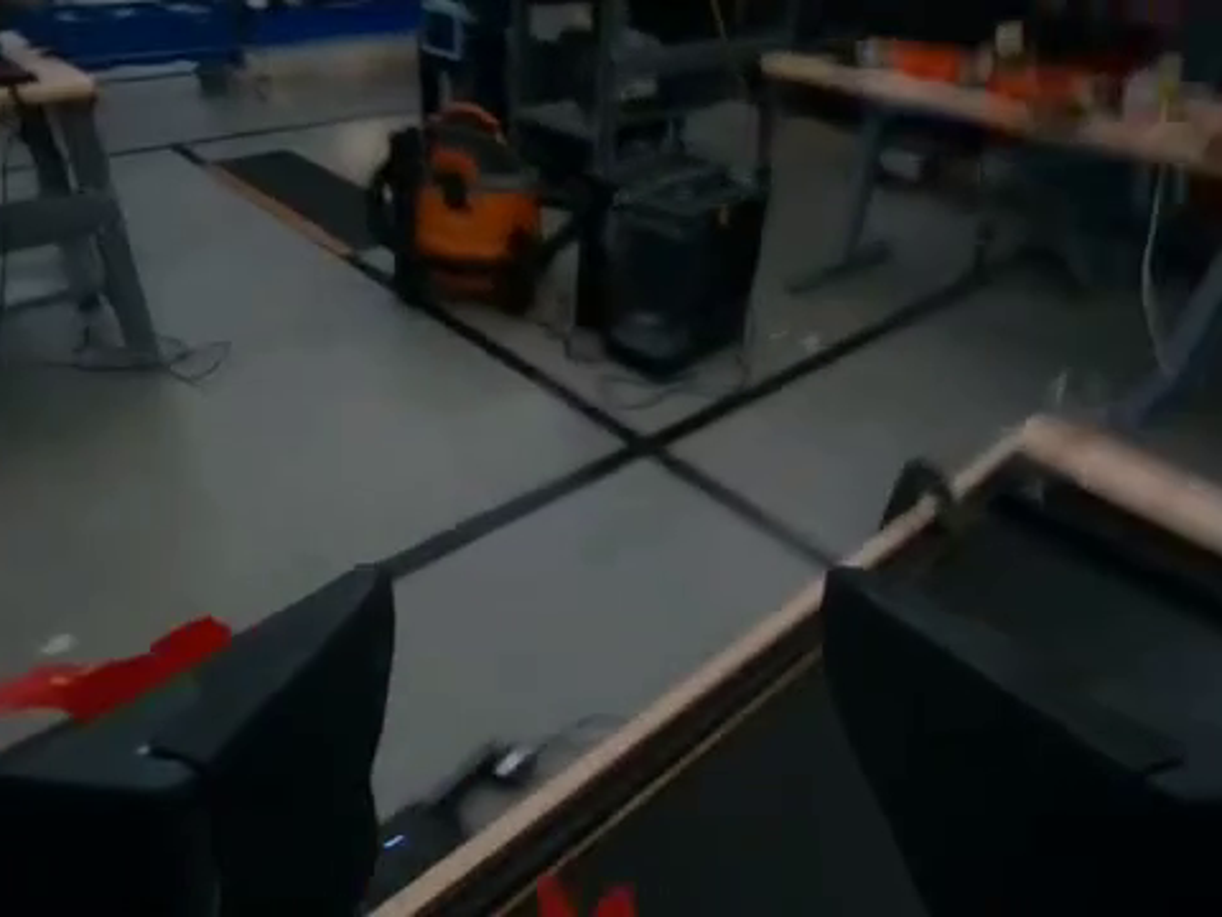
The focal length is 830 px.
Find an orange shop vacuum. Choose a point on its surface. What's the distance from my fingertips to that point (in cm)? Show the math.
Where the fingertips would meet: at (618, 610), depth ≈ 11.0 cm
Orange shop vacuum: at (454, 189), depth ≈ 291.0 cm
Forward = object depth − fingertip depth = 291.0 − 11.0 = 280.0 cm
Right of the fingertips ≈ -32.1 cm
Down from the fingertips ≈ -99.6 cm
Straight-line distance = √(forward² + right² + down²) = √(280.0² + (-32.1)² + (-99.6)²) = 298.9 cm
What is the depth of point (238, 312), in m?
3.00
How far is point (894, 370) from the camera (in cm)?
281.0
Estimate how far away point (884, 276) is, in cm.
345.8
